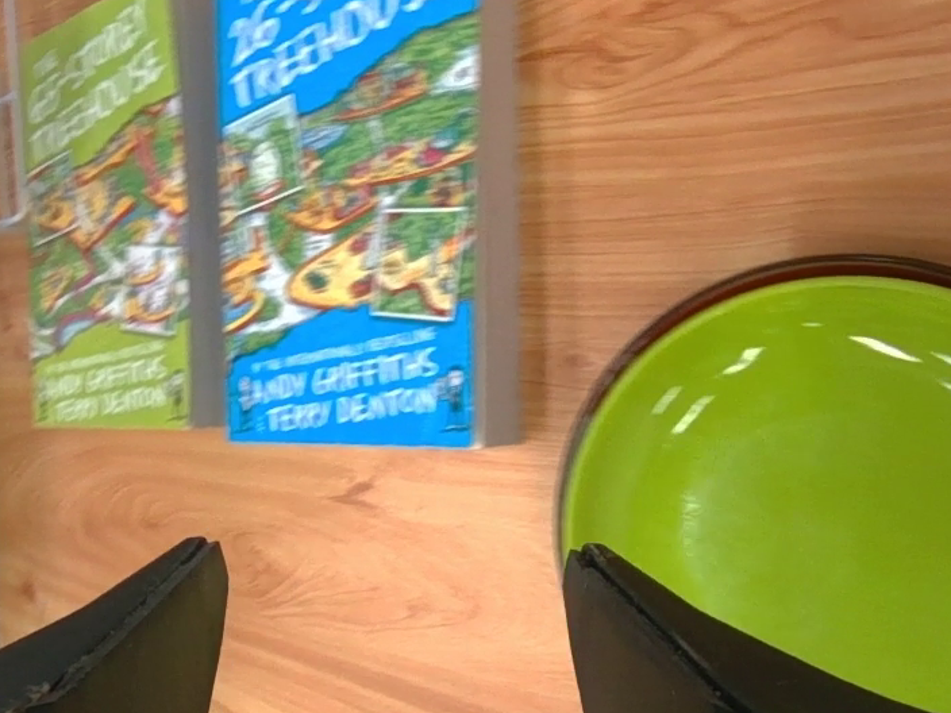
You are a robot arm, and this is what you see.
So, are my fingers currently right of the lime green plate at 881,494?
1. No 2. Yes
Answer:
1
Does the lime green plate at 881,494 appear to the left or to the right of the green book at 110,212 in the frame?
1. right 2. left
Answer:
1
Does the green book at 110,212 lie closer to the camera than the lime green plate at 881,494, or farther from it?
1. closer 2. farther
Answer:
2
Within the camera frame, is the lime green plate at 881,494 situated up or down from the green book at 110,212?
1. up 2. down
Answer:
2
